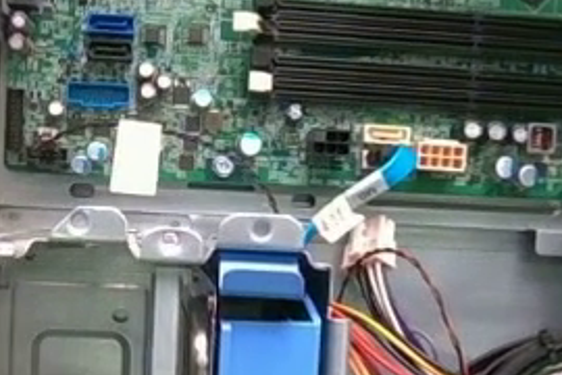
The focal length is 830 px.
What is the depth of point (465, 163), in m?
0.302
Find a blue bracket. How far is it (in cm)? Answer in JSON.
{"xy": [269, 353], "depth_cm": 16.9}
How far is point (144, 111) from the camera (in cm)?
30.0
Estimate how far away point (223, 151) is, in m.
0.305
